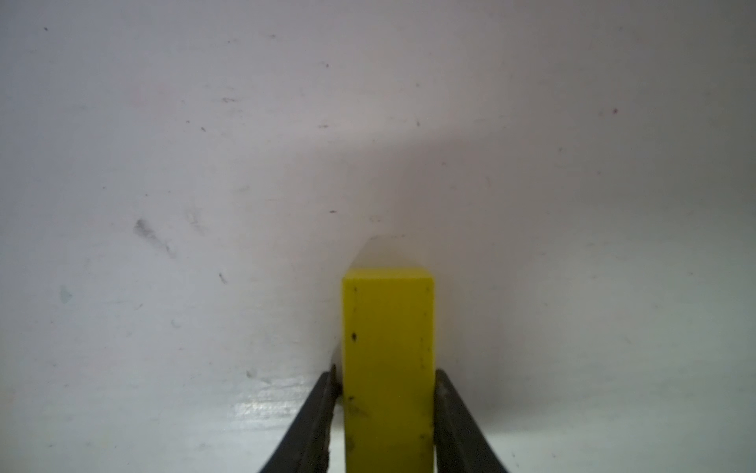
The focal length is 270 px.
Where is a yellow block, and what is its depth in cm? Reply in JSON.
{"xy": [390, 373], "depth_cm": 7.3}
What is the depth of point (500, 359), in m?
0.090
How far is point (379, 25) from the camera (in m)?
0.080
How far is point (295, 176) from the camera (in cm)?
8.4
